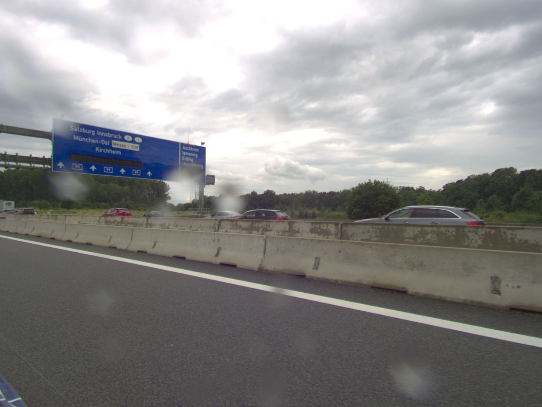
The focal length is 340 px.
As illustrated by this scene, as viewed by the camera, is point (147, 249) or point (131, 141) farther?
point (131, 141)

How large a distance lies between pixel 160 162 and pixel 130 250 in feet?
121

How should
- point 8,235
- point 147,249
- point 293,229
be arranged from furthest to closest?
point 8,235 > point 293,229 > point 147,249

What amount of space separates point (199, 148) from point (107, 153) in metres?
14.3

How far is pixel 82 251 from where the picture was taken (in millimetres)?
11372

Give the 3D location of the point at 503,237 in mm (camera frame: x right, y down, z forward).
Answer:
(5781, 826, 8689)

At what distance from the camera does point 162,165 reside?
46173 millimetres

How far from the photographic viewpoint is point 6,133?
33603 millimetres

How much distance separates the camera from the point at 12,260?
30.7 ft

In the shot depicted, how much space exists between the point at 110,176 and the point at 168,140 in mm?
9617

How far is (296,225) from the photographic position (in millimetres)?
12483

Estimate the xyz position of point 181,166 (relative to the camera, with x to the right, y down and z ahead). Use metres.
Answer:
(-13.04, -5.19, 48.78)

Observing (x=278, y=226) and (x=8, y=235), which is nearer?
(x=278, y=226)

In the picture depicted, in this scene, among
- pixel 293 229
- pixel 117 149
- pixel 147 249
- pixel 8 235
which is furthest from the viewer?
pixel 117 149

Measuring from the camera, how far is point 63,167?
1428 inches

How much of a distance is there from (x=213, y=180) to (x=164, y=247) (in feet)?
144

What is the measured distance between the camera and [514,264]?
4994 mm

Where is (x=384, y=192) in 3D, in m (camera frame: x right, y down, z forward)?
(18.77, -1.73, 57.01)

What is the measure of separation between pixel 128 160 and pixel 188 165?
9473 millimetres

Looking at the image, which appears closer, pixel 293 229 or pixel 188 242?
pixel 188 242

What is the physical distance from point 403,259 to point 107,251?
31.7ft

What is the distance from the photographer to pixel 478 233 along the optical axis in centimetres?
904

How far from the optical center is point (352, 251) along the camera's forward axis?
6.50 meters
